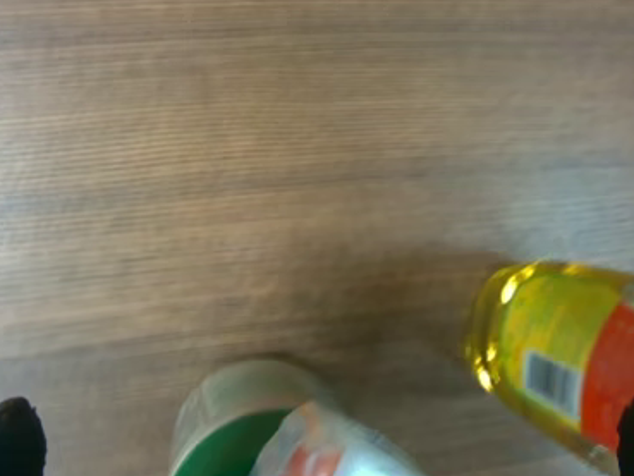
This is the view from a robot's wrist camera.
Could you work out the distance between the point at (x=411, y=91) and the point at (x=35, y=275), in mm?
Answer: 165
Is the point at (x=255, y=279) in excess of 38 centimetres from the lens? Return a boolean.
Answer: false
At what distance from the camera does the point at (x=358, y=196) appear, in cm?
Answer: 23.1
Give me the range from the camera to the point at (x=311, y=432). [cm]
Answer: 12.7
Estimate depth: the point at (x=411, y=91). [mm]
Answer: 233
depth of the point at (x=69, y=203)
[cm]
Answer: 21.2
